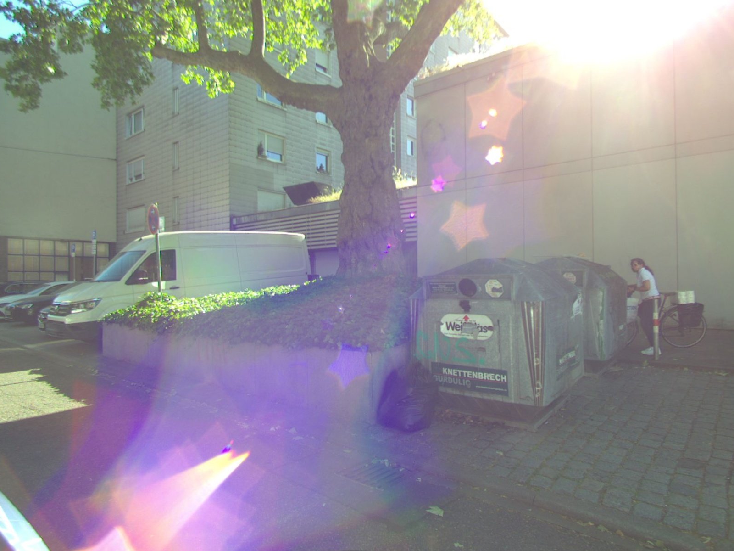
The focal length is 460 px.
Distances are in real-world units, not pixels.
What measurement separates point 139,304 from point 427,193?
8.67 m

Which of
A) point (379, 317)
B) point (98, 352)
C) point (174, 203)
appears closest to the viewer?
point (379, 317)

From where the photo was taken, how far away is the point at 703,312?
7.58 m

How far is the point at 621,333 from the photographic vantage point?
6586 millimetres

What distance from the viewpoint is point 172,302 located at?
29.2 feet

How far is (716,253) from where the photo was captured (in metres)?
9.61

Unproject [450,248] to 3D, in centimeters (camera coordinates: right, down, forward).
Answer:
(245, -78, 1348)

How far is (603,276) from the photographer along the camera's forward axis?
6.26 metres

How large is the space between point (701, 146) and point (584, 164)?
7.46 feet

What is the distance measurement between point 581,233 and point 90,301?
11.2 metres

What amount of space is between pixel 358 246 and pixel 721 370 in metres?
6.26

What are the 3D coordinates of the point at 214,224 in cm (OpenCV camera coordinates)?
(-706, -230, 2107)

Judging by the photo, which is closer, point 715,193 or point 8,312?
point 715,193

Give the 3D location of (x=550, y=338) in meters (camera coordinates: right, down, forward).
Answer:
(1.69, 0.56, 4.25)

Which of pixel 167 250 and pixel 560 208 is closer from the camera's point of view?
pixel 167 250

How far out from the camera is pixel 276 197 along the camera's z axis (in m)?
22.7

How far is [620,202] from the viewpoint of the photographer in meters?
10.7

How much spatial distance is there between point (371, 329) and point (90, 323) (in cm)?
702

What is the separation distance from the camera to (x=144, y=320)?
7.71 meters

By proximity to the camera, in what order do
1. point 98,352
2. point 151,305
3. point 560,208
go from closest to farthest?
point 151,305 → point 98,352 → point 560,208

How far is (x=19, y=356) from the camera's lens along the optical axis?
379 inches

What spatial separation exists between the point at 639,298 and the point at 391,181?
5026 mm

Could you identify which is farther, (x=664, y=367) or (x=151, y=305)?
(x=151, y=305)
